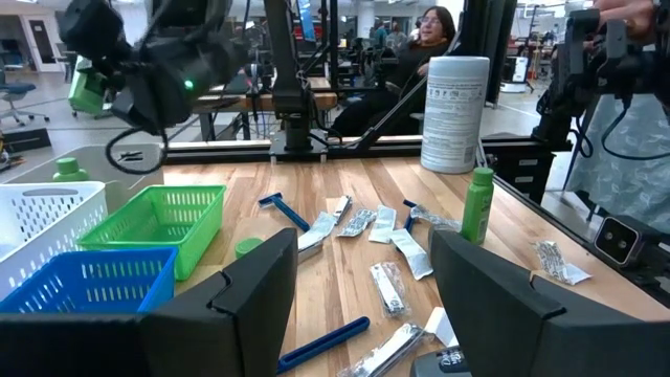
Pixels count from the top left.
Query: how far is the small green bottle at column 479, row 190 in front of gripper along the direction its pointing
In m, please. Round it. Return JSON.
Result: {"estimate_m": 0.28}
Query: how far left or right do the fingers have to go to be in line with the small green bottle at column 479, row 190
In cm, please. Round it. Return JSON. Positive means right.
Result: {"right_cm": 16}
